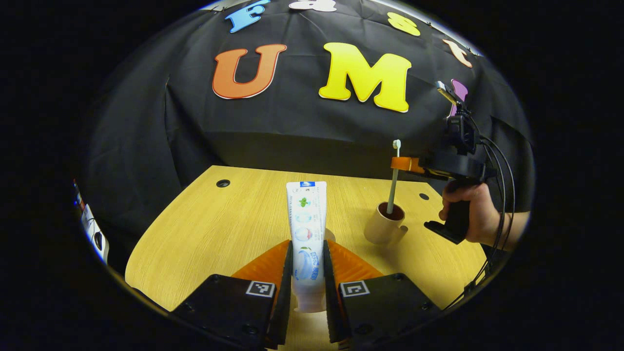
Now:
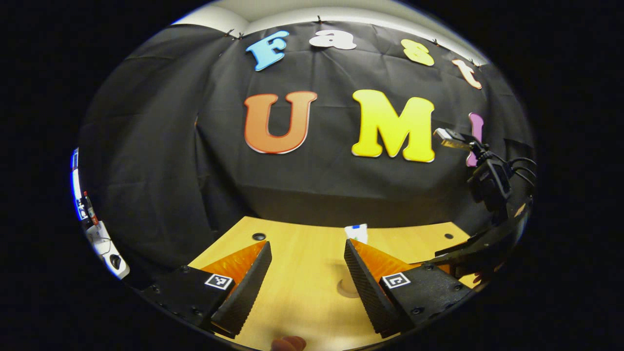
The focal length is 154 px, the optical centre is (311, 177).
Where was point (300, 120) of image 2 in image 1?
[267, 67]
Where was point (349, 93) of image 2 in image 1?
[320, 45]
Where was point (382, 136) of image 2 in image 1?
[352, 82]
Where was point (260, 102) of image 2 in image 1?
[229, 56]
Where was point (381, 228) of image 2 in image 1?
[350, 176]
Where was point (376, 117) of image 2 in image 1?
[346, 64]
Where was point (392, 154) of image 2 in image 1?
[361, 99]
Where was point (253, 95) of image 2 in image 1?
[224, 52]
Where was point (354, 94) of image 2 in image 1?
[325, 45]
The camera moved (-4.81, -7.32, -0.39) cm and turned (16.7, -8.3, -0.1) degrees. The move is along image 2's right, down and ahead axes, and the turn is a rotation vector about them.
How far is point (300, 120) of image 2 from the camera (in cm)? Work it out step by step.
Match in image 1: (267, 67)
Lens distortion: too large to triangulate
Depth ≈ 54.7 cm
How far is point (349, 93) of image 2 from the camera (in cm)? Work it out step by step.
Match in image 1: (320, 45)
Lens distortion: too large to triangulate
Depth ≈ 49.6 cm
